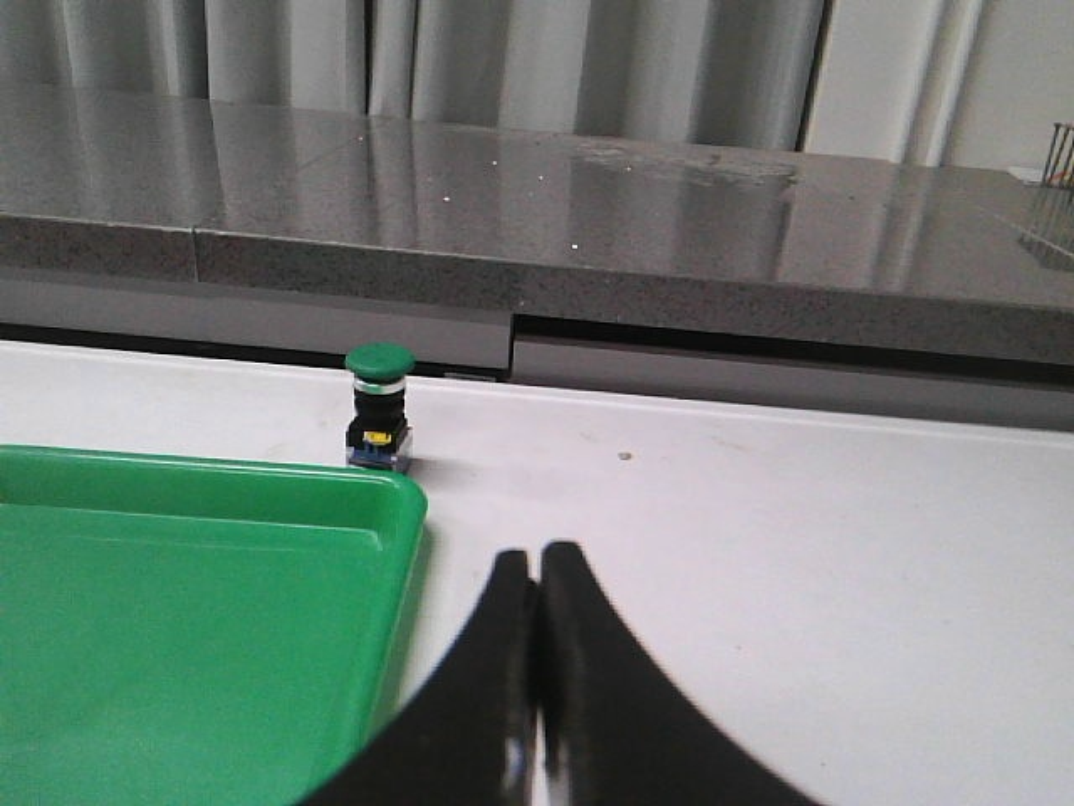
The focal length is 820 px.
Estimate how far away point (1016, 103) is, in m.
1.133
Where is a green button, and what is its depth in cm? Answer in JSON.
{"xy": [381, 360], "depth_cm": 46.8}
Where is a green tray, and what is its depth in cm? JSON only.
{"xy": [198, 608], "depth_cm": 38.6}
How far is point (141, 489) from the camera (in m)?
0.445
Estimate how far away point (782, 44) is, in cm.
111.7
